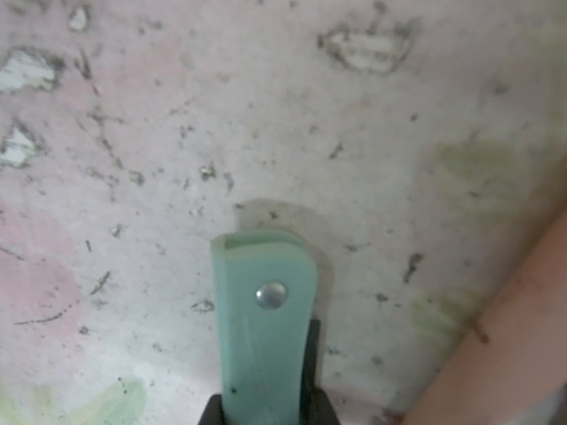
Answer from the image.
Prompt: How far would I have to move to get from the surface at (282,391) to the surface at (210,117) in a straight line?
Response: Somewhere around 60 mm.

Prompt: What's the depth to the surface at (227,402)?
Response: Estimated at 81 mm.

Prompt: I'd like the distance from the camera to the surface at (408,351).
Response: Roughly 83 mm.

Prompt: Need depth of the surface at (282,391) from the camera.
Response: The camera is 81 mm from the surface at (282,391).

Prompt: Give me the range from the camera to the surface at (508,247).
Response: Looks like 69 mm.

